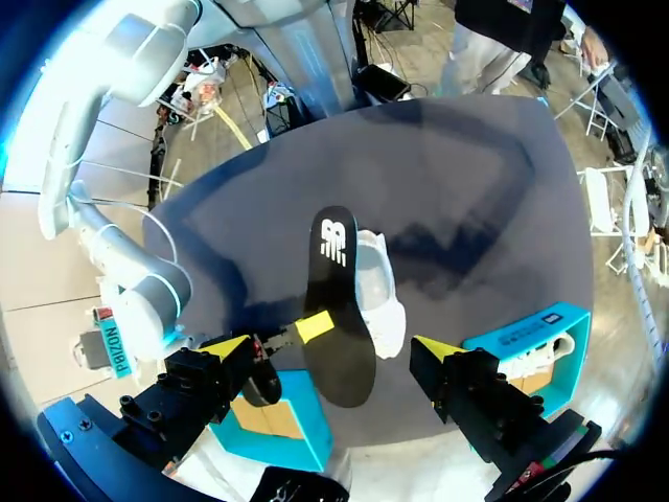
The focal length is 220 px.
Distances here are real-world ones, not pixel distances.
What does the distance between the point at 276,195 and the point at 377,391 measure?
58.5 cm

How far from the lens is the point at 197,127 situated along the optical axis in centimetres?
156.9

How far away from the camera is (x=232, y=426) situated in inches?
22.23

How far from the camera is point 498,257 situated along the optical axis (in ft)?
1.408

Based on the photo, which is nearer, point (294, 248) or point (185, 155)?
point (294, 248)

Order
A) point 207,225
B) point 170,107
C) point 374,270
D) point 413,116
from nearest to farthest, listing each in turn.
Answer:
point 374,270 < point 413,116 < point 207,225 < point 170,107

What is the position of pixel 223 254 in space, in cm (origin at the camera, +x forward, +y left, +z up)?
(58.8, 31.9, 0.5)

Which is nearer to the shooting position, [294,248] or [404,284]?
[404,284]

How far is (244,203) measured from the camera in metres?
0.568

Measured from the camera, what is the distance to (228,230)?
1.909 feet

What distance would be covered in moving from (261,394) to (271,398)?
1.8 centimetres

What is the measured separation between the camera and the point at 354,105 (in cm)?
86.3

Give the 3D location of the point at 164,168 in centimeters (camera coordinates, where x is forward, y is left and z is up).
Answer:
(168.3, 176.0, 91.5)

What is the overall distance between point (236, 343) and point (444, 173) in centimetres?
53.6

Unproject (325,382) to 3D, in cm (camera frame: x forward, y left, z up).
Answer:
(24.7, 0.9, -15.9)

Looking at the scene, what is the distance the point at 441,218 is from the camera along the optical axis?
1.512 ft

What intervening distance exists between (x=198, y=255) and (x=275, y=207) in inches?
12.35

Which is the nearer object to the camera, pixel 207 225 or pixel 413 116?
pixel 413 116

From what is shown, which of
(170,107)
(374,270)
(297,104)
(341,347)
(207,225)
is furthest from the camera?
(170,107)

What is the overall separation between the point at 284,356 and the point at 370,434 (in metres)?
0.369

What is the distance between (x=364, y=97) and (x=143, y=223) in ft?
3.959

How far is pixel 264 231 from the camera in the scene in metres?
0.556

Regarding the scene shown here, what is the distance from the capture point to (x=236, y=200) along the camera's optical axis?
22.59 inches
